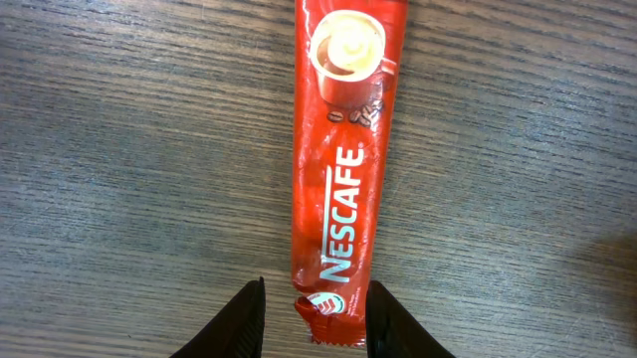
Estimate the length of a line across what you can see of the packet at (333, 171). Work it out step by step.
Physical size ≈ 2.6 cm
Edge pixels: (292, 171), (383, 173)
Apparent size = √((383 - 292)² + (173 - 171)²) = 91 px
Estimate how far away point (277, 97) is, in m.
0.096
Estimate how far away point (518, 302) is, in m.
0.129
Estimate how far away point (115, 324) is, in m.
0.132
